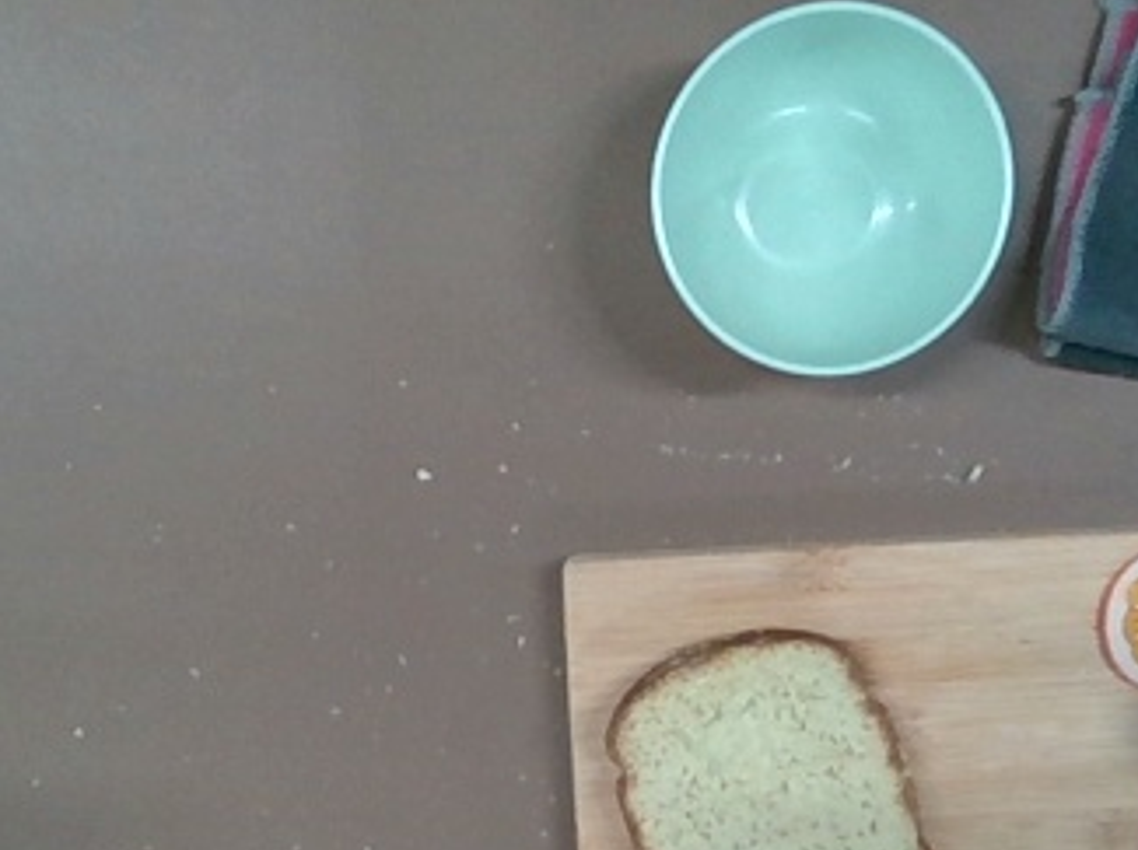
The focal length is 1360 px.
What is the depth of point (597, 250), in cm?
50.4
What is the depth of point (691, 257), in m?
0.477
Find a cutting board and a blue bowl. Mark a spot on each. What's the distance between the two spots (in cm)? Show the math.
Cutting board: at (1038, 753), depth ≈ 52.6 cm
Blue bowl: at (838, 148), depth ≈ 48.2 cm
Offset in the image plane ≈ 23.7 cm
Depth offset = 52.6 - 48.2 = 4.4 cm
Straight-line distance = √(offset in the image plane² + depth offset²) = √(23.7² + 4.4²) = 24.1 cm
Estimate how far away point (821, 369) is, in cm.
46.7
